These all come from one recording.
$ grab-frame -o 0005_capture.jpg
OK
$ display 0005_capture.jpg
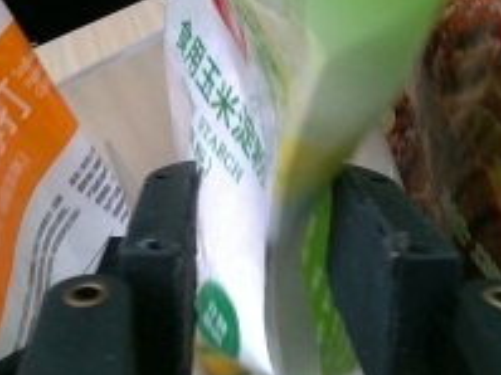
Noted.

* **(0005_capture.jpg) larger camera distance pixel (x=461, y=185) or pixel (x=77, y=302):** pixel (x=461, y=185)
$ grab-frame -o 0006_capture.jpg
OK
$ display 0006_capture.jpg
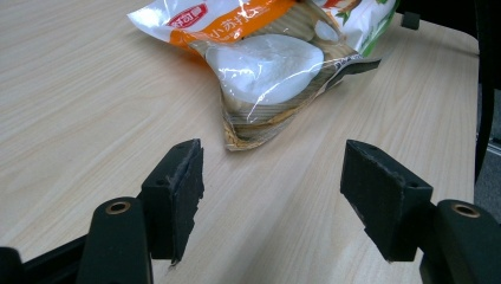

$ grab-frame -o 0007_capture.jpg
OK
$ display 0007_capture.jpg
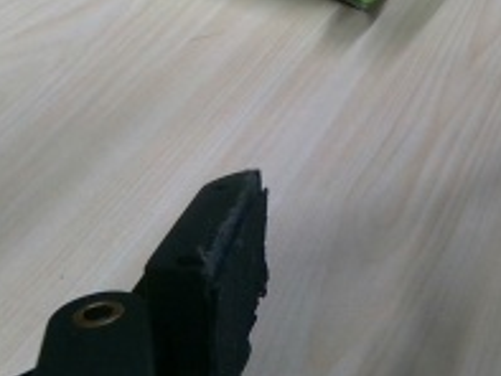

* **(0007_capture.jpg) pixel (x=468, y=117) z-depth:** 206 mm
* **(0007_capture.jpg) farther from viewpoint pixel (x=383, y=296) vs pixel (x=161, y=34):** pixel (x=161, y=34)
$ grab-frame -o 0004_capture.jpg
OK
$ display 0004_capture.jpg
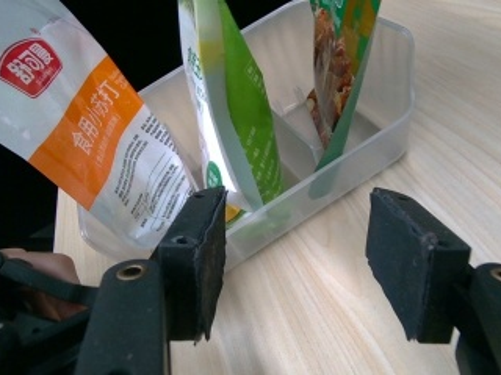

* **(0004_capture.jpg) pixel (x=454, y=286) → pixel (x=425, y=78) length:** 294 mm
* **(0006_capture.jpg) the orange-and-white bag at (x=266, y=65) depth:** 191 mm
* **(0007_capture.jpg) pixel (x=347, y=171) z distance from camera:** 195 mm
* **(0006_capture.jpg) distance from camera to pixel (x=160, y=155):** 177 mm
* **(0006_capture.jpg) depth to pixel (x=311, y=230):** 151 mm
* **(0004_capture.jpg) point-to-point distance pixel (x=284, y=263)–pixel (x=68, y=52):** 195 mm
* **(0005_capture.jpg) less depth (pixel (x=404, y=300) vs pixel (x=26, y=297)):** pixel (x=404, y=300)
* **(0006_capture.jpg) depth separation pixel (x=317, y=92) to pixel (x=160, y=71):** 41 mm
